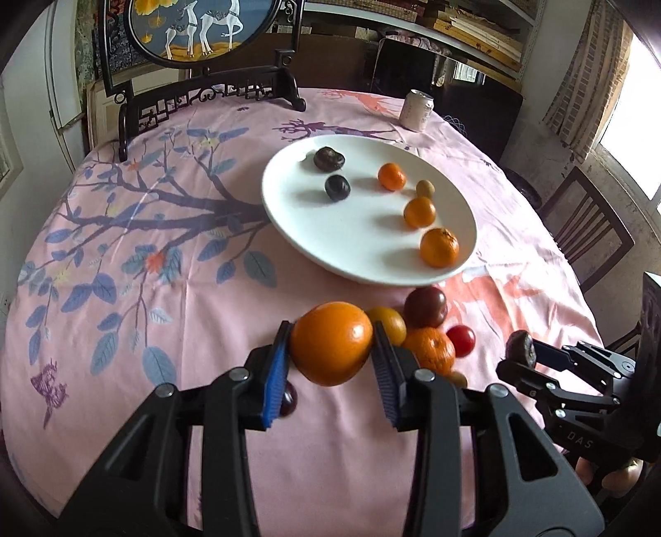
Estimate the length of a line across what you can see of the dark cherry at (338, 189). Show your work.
Actual size ≈ 3.0 cm
Endpoints: (329, 176), (344, 198)
Apparent size = √((344 - 329)² + (198 - 176)²) = 27 px
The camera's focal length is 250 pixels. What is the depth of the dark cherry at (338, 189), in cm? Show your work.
Distance from the camera = focal length × actual size / apparent size = 250 × 3.0 / 27 = 27.8 cm
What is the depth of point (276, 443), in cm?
14.2
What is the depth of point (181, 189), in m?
0.276
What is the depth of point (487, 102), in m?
1.302
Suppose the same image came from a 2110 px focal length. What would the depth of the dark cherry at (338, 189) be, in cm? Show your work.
Distance from the camera = focal length × actual size / apparent size = 2110 × 3.0 / 27 = 234.4 cm
